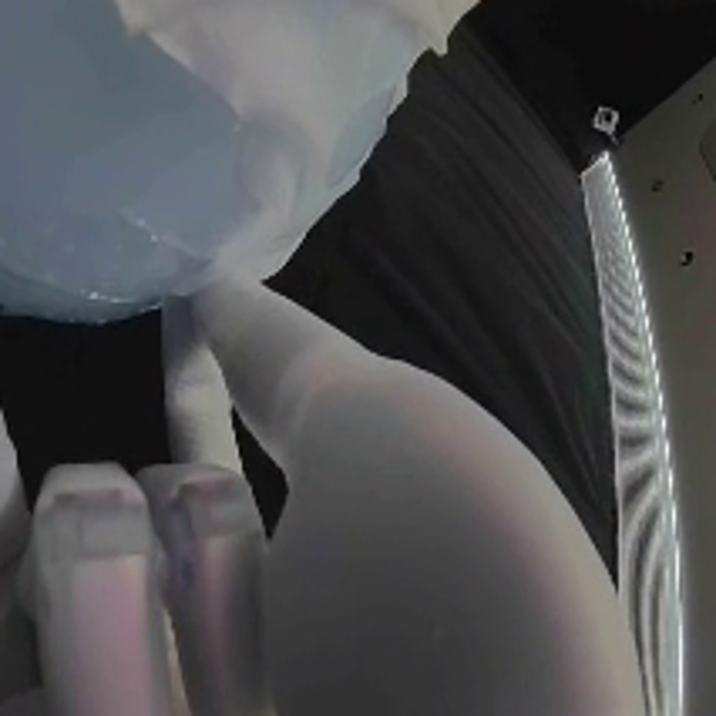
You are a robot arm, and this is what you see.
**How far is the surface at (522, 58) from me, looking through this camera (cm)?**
Approximately 220 centimetres.

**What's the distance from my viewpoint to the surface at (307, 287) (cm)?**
Approximately 89 centimetres.

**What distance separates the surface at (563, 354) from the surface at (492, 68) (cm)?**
Approximately 129 centimetres.

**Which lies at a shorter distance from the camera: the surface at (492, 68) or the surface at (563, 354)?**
The surface at (563, 354).

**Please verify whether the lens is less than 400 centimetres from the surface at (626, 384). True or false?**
True.

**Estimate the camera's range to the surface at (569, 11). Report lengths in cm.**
Approximately 198 centimetres.

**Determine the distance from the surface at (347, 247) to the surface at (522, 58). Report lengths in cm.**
Approximately 186 centimetres.

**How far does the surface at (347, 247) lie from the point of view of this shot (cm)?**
Approximately 101 centimetres.

